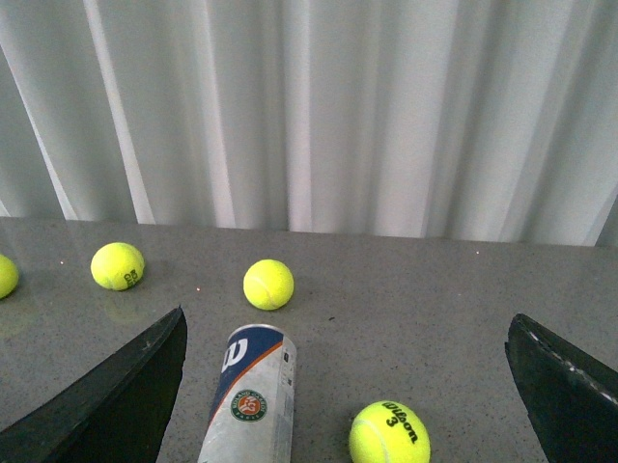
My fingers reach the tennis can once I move 0.057 meters left, 0.216 meters down and 0.138 meters forward.
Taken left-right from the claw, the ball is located 0.062 meters left.
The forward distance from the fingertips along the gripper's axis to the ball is 0.326 meters.
